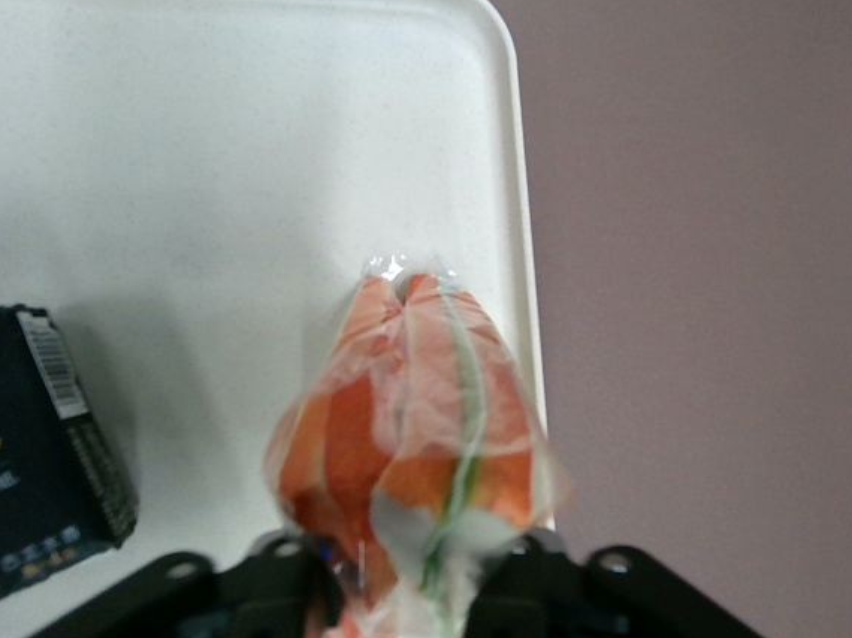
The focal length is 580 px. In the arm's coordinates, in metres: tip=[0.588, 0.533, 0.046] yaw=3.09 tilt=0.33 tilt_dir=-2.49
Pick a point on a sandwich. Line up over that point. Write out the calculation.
Sandwich: pixel (407, 416)
Spot straight below the gripper: (421, 495)
Error right in the image ≈ -0.008 m
Error up in the image ≈ 0.025 m
Image right, in the arm's axes = (cos(yaw), sin(yaw)) = (cos(3.09), sin(3.09)) = (-0.999, 0.052)
Image up, in the arm's axes = (-sin(yaw), cos(yaw)) = (-0.052, -0.999)
Move = error right · image right + error up · image up = -0.008 · (-0.999, 0.052) + 0.025 · (-0.052, -0.999) = (0.007, -0.025) m
Goal = tip + move = (0.588, 0.533) + (0.007, -0.025) = (0.595, 0.508) m
Distance to move = √(0.007² + (-0.025)²) = 0.026 m
Lined up already (within 0.02 m)? 0.026 ≥ 0.02, so no
